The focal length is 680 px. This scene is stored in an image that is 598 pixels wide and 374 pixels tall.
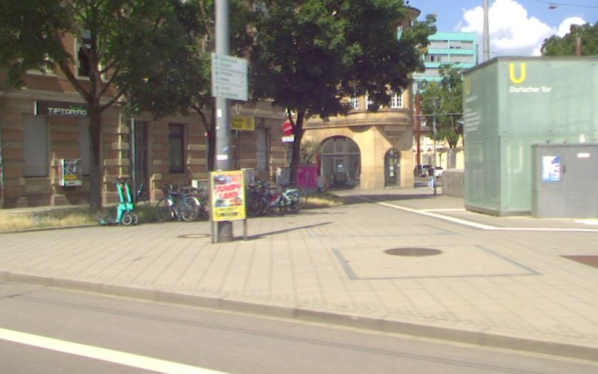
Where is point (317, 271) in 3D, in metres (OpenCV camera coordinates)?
(0.25, 1.08, 9.20)

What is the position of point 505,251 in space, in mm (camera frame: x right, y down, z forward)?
(3260, 971, 10722)

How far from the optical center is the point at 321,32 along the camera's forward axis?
26.7m

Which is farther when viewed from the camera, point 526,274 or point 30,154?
point 30,154

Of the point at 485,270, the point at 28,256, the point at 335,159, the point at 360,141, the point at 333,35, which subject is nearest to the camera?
the point at 485,270

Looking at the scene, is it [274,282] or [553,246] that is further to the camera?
[553,246]

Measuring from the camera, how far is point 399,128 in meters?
48.6

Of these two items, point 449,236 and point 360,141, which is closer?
point 449,236

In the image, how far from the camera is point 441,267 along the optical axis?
936 centimetres

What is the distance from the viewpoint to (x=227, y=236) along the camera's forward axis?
12544 millimetres

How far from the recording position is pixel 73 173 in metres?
27.7

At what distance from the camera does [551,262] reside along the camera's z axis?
9.60 metres

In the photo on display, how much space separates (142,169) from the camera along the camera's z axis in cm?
3150

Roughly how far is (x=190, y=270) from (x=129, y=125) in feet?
72.8

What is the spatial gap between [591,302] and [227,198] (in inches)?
276

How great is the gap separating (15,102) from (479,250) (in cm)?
2069

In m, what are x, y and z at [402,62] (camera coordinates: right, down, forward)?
(4.77, -5.53, 31.34)

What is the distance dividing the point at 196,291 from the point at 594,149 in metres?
12.7

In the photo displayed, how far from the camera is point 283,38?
26902mm

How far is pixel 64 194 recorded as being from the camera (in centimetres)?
2766

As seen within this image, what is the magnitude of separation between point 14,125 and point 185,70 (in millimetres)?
7352

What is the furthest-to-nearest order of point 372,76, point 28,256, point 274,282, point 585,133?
point 372,76, point 585,133, point 28,256, point 274,282

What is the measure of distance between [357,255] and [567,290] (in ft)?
11.4
